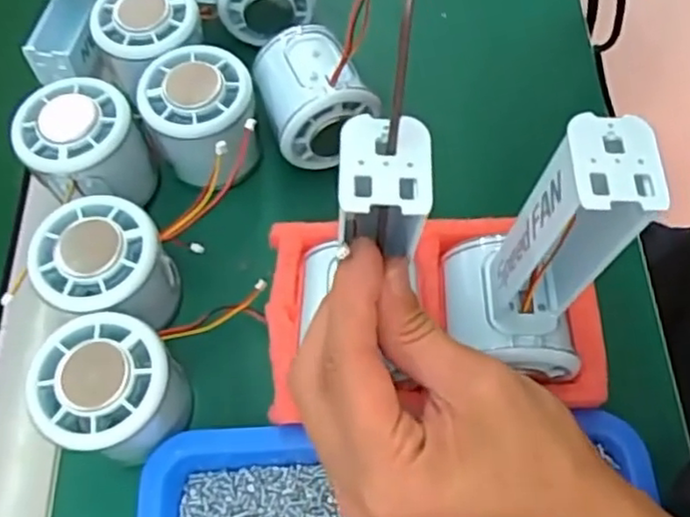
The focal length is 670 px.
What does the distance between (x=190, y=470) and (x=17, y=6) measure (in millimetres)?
2005

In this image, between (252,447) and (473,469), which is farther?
(252,447)

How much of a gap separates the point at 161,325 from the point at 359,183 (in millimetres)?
183

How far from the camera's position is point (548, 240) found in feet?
0.702

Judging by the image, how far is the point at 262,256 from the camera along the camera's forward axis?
14.26 inches

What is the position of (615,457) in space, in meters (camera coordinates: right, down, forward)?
(0.117, 0.086, 0.291)

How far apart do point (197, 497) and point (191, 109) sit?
18.3 centimetres

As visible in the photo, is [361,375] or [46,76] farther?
[46,76]

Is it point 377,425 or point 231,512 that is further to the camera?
point 231,512

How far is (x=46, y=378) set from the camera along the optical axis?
0.907 ft

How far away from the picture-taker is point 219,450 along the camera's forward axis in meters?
0.292

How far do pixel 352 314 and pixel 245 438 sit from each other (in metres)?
0.122

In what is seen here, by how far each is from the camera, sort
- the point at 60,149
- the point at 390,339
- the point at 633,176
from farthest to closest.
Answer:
the point at 60,149 > the point at 390,339 > the point at 633,176

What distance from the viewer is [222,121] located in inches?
13.01

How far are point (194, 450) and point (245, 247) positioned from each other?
0.115 m

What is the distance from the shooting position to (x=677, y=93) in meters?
0.718

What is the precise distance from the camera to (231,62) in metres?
0.348

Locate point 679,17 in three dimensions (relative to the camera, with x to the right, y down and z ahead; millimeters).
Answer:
(325, -235, 658)

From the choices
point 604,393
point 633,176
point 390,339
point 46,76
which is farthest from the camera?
point 46,76

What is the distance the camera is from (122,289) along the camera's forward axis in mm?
293

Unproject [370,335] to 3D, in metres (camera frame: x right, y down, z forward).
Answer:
(0.007, 0.022, 0.198)

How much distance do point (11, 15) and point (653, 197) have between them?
6.966ft

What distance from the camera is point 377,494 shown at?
0.627 ft
